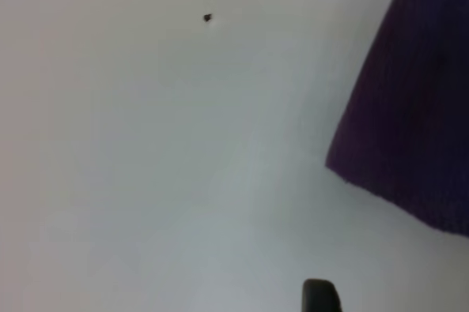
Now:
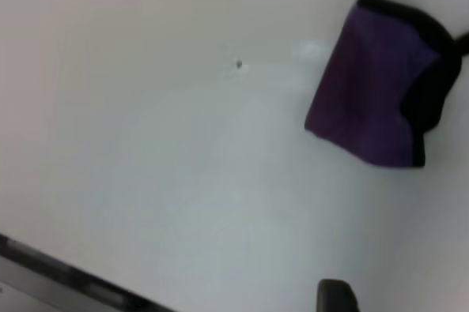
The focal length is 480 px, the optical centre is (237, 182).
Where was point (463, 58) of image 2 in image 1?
out of view
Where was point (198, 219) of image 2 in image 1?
[139, 275]
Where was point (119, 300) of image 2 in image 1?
out of view
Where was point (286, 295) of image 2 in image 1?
out of view
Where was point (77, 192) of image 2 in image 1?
out of view
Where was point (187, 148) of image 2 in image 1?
[121, 161]
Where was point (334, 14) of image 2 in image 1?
out of view
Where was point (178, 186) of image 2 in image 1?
[106, 222]
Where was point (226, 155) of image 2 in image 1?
[182, 172]
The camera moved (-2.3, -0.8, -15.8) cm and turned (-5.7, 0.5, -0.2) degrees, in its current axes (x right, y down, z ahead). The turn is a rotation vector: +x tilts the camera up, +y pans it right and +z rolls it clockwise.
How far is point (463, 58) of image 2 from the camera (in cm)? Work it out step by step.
In image 1: out of view, so can't triangulate
Depth by eye ≈ 37.8 cm
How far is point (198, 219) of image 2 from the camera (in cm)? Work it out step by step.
In image 1: (139, 275)
Lens distortion: small
With the camera's turn undone = (139, 275) rotated by (5.7, -0.5, 0.2) degrees = (136, 226)
Shift in x = 136 - 198 = -62 px
Pixels from centre = 136 - 237 = -101 px
Depth = (focal length * move right - pixels from centre * move ahead) / shift = (480 * (-2.3) - (-101) * (-15.8)) / (-62) = (-1104 - 1595.8) / (-62) = -2699.8 / (-62) = 43.5 cm
